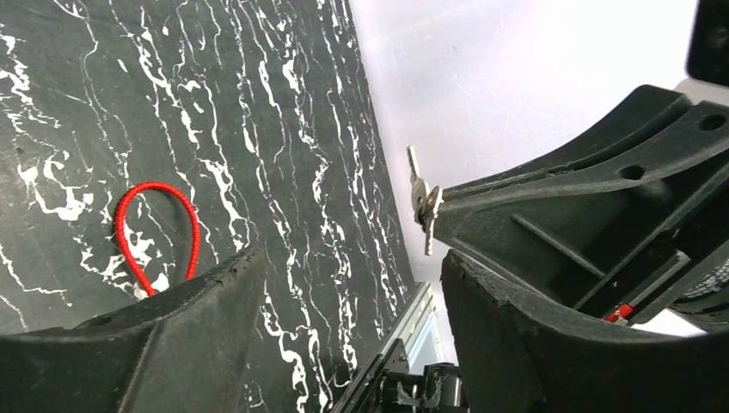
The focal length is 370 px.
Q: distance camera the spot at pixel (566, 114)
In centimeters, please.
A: 60.2 cm.
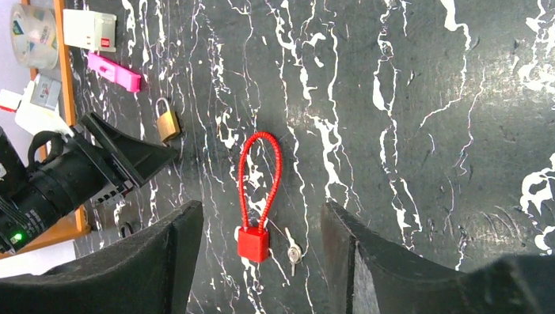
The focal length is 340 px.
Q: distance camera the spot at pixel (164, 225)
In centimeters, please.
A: 10.8 cm.
